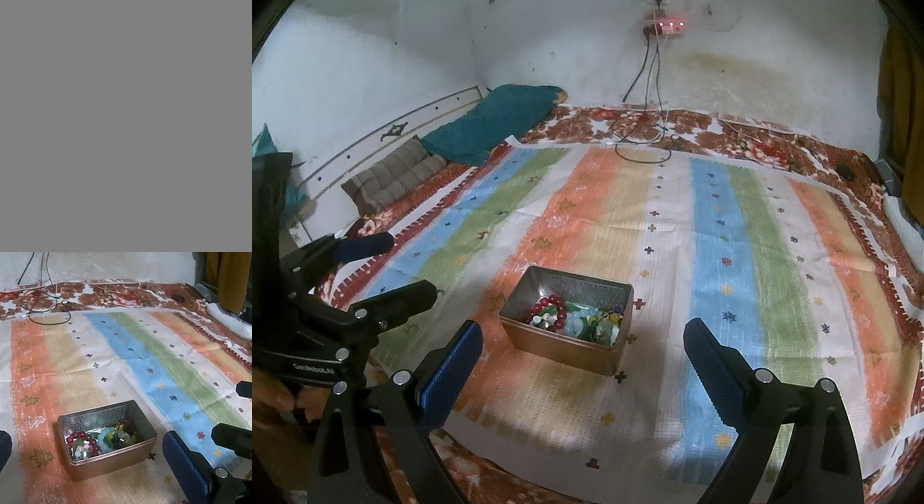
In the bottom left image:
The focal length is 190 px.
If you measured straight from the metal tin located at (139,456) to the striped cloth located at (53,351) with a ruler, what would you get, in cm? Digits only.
39.8

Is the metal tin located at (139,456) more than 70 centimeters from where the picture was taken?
no

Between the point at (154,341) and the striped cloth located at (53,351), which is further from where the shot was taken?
point at (154,341)

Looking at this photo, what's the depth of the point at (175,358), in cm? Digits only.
61.5

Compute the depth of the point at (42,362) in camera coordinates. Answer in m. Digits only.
0.476

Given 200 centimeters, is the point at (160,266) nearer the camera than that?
yes

